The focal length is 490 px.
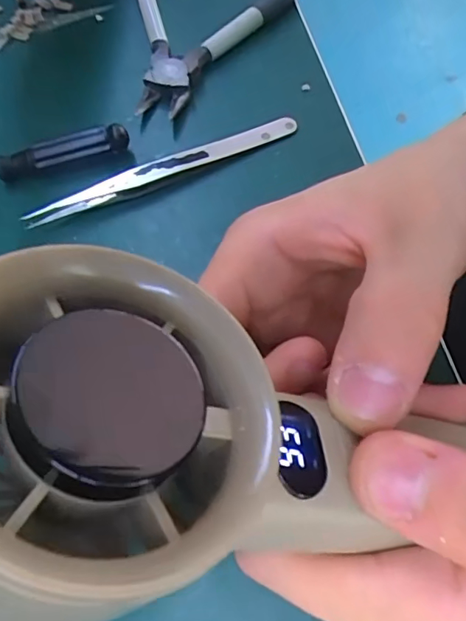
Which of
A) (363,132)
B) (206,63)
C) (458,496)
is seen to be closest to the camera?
(458,496)

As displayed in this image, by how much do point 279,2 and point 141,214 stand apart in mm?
147

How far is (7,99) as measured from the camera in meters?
0.251

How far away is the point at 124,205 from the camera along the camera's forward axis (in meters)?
0.220

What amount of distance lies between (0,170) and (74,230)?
4.7 cm

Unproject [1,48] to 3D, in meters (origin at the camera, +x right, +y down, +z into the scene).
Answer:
(-0.126, -0.142, 0.266)

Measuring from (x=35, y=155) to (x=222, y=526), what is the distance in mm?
198

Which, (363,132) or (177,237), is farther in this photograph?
(363,132)

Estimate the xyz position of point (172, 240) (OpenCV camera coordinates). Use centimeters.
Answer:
(-2.7, -3.1, 21.4)

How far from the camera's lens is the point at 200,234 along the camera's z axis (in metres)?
0.217

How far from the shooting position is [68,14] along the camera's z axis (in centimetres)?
27.5

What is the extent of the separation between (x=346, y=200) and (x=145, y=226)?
0.104 metres

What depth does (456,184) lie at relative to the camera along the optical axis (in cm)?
13.2

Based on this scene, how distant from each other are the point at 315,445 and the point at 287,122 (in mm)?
176

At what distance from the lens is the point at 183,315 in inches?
3.91

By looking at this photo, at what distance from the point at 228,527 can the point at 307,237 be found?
0.283ft

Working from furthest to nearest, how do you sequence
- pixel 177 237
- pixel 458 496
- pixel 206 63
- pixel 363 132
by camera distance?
pixel 363 132, pixel 206 63, pixel 177 237, pixel 458 496

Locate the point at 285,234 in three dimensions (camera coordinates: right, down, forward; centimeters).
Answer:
(1.5, -2.2, 14.0)

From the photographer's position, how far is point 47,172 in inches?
8.80

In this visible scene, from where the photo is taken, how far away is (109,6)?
0.278 meters

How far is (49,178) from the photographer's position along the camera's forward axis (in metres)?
0.225

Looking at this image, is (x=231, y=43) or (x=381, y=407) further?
(x=231, y=43)

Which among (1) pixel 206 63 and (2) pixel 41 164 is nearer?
(2) pixel 41 164
